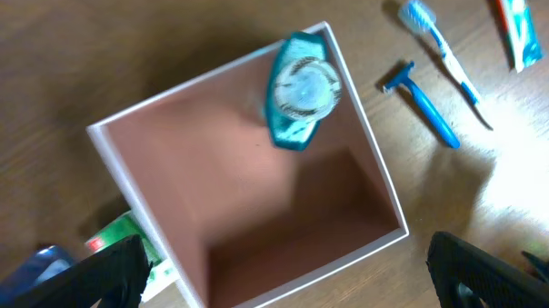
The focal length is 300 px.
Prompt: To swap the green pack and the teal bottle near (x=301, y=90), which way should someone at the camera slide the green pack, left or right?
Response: right

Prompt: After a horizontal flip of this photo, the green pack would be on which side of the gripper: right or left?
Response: right

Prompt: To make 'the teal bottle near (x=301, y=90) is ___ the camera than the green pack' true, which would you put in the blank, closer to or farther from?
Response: closer to

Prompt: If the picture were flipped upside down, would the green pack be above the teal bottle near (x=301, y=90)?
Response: yes

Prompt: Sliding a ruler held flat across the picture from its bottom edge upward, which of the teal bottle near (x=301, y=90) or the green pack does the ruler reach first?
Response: the green pack

